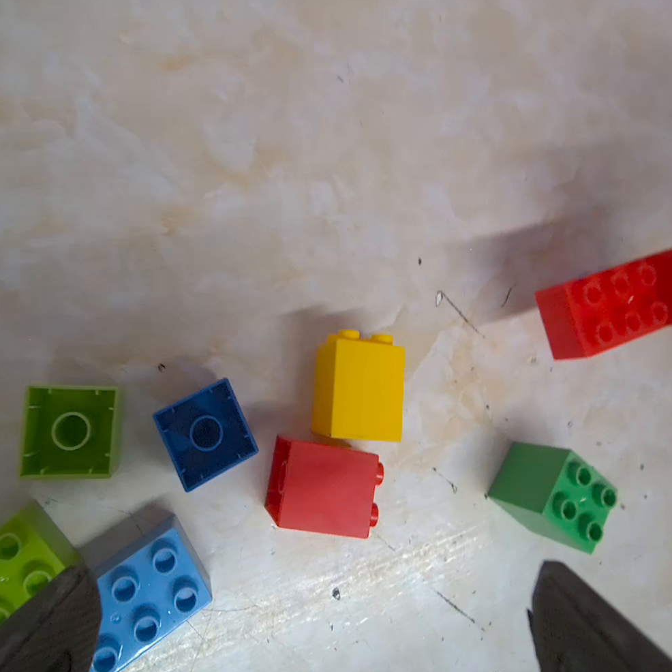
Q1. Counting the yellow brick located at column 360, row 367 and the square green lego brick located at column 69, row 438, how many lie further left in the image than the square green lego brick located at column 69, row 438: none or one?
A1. None

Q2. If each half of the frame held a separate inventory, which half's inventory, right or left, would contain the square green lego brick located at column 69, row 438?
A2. Left

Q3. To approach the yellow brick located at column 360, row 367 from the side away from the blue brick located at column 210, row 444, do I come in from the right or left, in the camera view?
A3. Right

